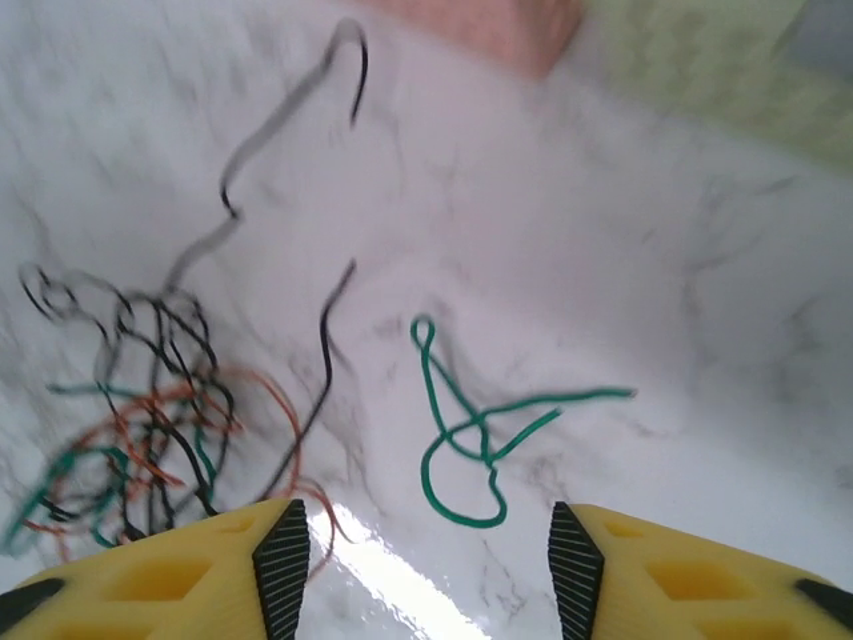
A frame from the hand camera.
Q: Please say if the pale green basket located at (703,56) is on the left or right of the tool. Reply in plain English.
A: I'm going with right.
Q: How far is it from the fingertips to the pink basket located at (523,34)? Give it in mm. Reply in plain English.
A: Looks like 167 millimeters.
